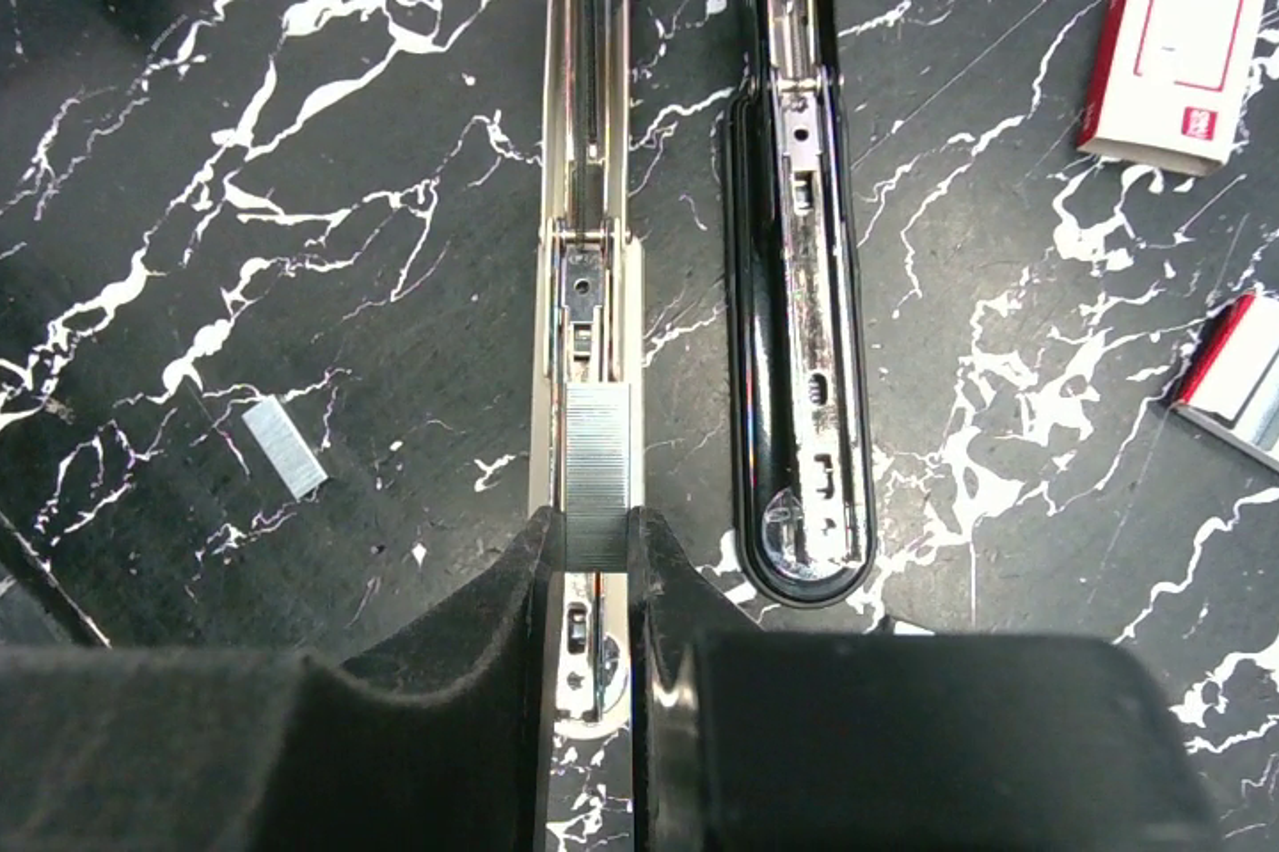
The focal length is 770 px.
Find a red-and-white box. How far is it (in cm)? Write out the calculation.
Pixel: (1176, 43)
Edge pixels: (1099, 60), (1245, 91)
Apparent size = √((1245 − 1099)² + (91 − 60)²) = 149 px
Actual size ≈ 4.2 cm
Depth = focal length × actual size / apparent size = 770 × 4.2 / 149 = 21.7 cm
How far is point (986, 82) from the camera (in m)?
0.24
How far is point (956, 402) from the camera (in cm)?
23.5
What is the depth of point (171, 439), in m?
0.25
